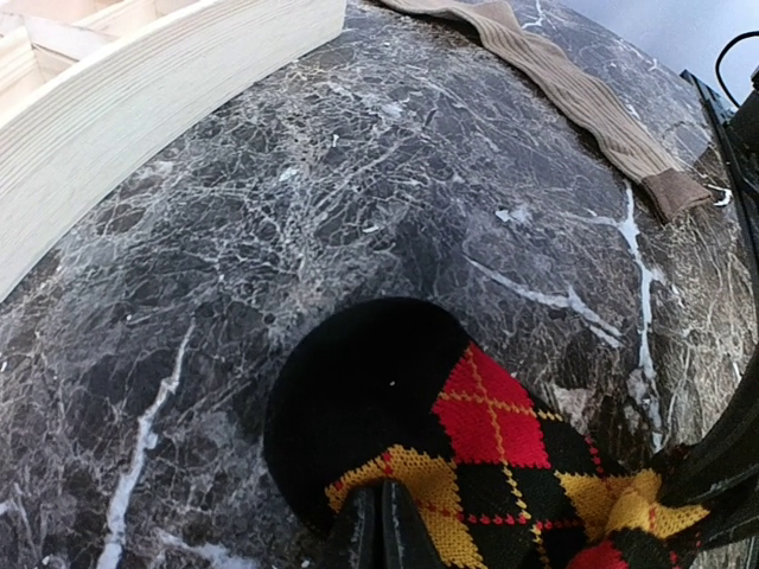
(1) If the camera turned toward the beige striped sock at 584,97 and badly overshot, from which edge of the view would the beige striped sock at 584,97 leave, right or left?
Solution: left
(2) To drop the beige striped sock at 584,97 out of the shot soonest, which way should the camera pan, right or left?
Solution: left
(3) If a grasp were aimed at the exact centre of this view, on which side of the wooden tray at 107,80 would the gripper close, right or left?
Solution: right
